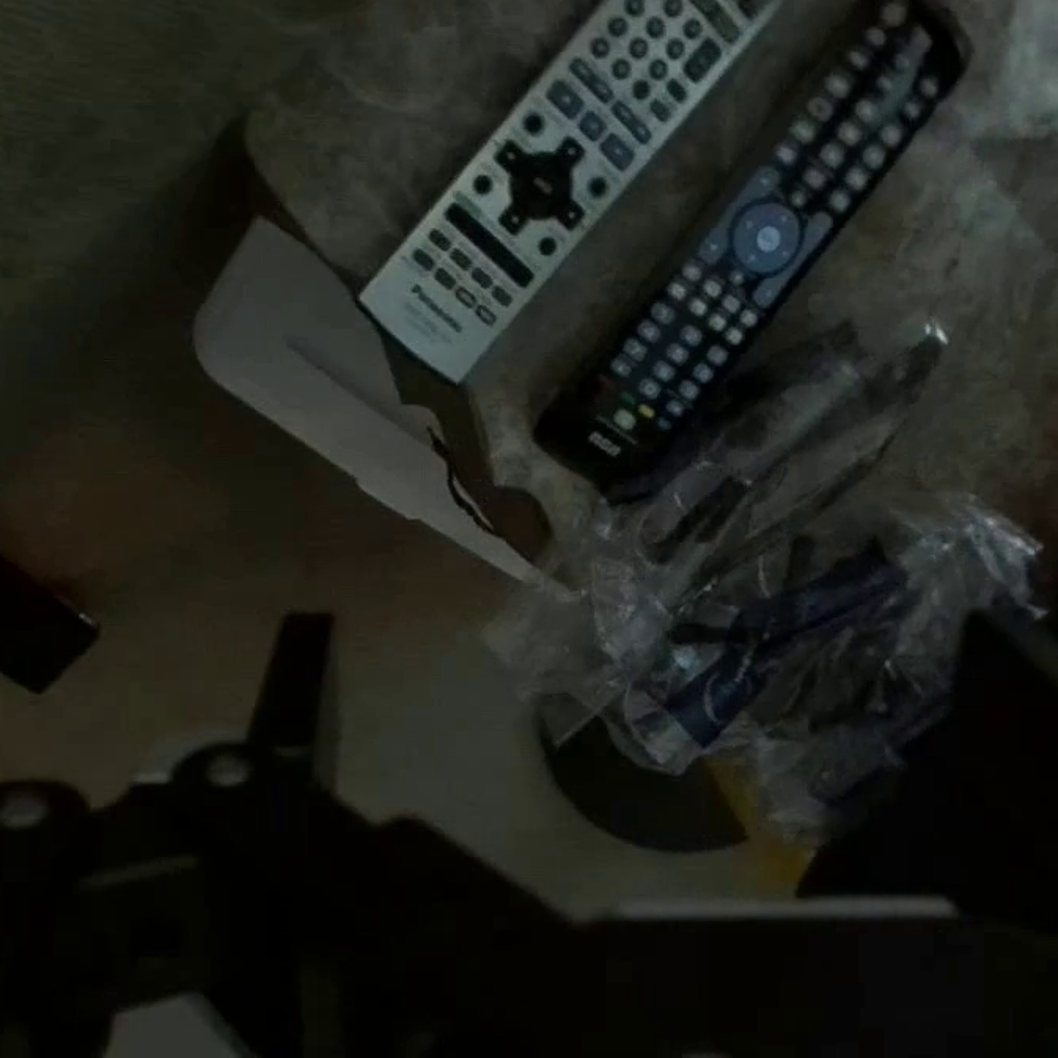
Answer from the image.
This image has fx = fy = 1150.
Q: Let's figure out how wide the dark remote controller located at (840, 135) is.
A: 4.5 centimeters
Q: Find the depth of the dark remote controller located at (840, 135).
A: 41.5 centimeters
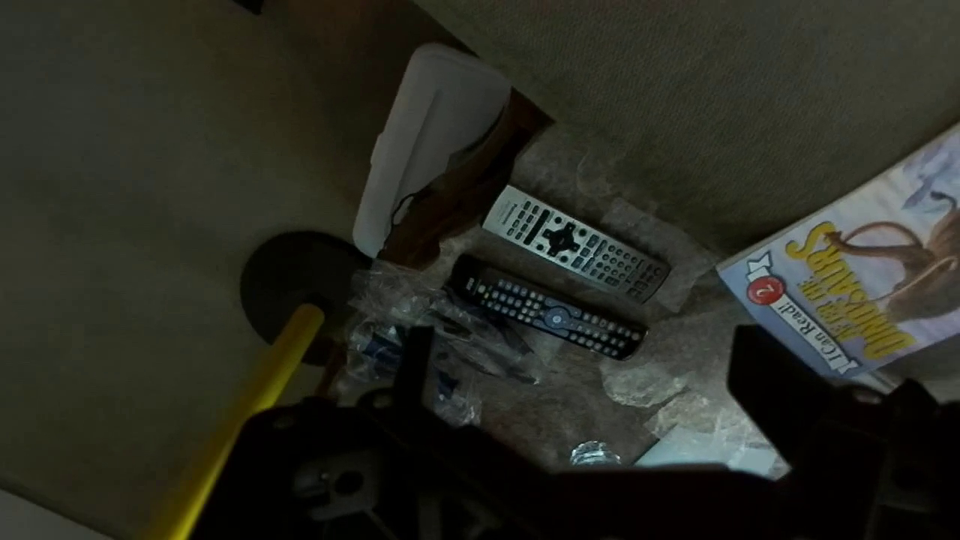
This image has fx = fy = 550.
Q: Let's figure out how wide the silver remote located at (525, 220) is.
A: 4.7 centimeters
Q: Find the depth of the black remote located at (511, 297).
A: 55.3 centimeters
